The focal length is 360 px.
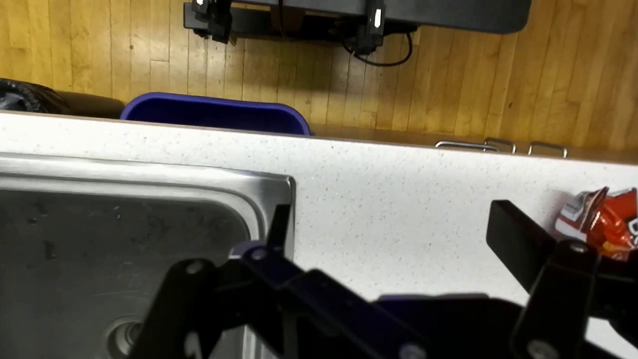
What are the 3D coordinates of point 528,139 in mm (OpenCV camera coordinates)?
(754, -132, 1331)

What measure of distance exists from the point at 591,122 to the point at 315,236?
1.39 metres

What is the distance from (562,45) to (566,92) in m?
0.17

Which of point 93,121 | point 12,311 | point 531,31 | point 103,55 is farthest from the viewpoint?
point 531,31

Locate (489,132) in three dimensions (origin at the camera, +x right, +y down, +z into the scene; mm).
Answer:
(601, -155, 1307)

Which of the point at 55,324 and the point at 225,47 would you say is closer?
the point at 55,324

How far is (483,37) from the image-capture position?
123.9 centimetres

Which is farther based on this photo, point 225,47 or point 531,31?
point 531,31

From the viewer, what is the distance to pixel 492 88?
1.28 m

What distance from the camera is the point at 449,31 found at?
1.22 metres

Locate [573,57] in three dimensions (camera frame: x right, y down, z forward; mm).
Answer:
(889, -416, 1286)

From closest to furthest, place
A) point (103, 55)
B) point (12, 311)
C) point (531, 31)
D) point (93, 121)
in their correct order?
point (93, 121), point (12, 311), point (103, 55), point (531, 31)

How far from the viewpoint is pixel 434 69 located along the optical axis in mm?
1241

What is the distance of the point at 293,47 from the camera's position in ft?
3.85

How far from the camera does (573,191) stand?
449mm

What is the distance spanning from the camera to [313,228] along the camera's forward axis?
0.42m

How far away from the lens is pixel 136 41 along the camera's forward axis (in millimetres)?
1113

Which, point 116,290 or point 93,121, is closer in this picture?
point 93,121

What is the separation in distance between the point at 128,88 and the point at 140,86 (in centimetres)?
3.6

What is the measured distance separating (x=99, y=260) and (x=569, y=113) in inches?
59.30

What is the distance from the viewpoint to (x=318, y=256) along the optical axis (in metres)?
0.43

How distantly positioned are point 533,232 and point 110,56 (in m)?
1.28

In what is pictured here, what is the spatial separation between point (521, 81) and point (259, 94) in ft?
2.99
